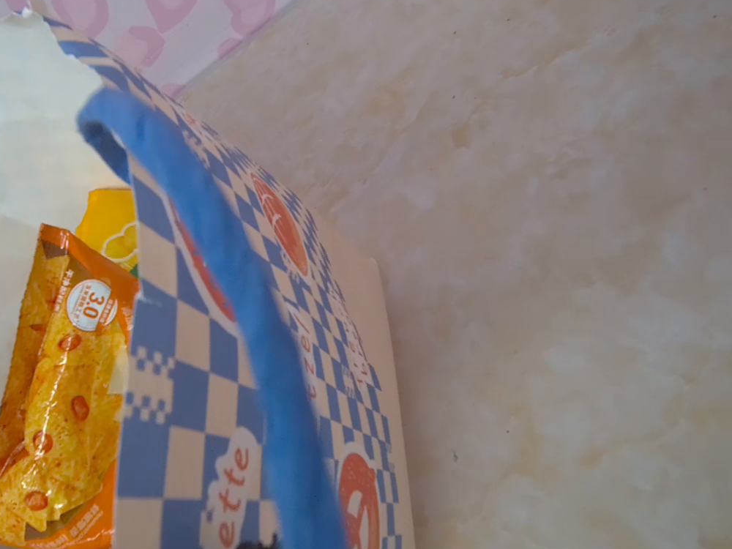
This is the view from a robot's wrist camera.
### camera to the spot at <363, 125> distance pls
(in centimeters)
43.3 cm from the camera.

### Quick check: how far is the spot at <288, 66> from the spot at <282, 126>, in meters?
Straight line: 0.068 m.

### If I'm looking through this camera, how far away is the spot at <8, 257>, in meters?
About 0.248 m.

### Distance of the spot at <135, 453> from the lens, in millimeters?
80 mm or so.

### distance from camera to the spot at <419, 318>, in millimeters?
Around 354 mm.

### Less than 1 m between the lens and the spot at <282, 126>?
yep

